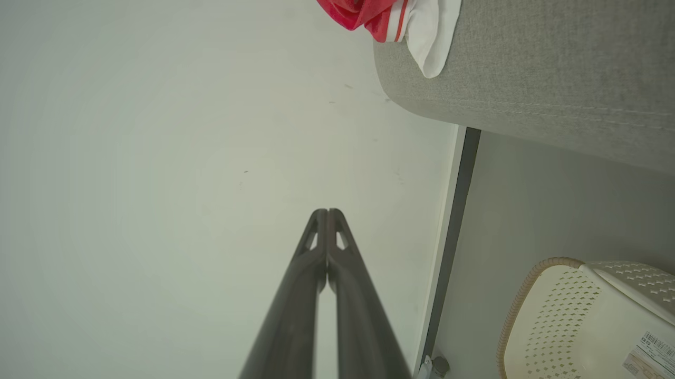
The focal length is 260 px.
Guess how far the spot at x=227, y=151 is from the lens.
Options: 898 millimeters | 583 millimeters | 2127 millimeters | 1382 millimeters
583 millimeters

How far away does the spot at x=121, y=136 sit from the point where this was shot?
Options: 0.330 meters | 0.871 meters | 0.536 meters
0.536 meters

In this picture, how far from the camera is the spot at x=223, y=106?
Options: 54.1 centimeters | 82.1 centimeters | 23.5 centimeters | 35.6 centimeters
54.1 centimeters

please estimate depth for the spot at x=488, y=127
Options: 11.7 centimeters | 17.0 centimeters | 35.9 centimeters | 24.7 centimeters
24.7 centimeters

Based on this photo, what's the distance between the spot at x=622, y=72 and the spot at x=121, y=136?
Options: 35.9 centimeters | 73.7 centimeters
73.7 centimeters

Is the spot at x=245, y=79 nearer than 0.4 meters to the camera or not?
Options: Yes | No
No

